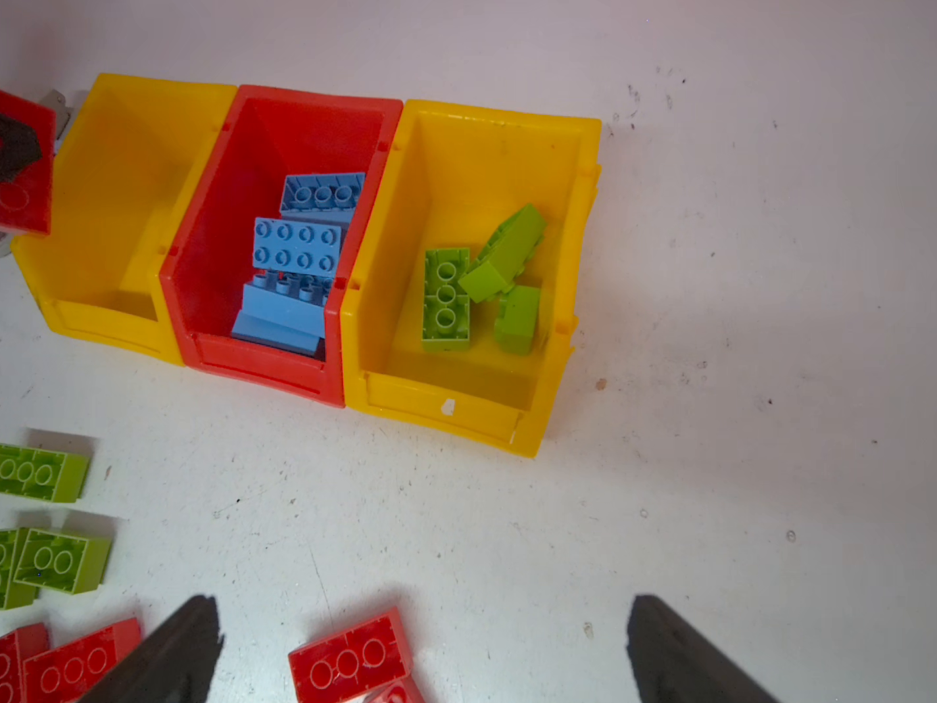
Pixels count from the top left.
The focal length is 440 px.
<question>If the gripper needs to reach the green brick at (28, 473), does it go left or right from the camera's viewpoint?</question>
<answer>Left</answer>
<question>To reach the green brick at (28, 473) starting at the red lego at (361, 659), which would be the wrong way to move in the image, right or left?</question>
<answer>Right</answer>
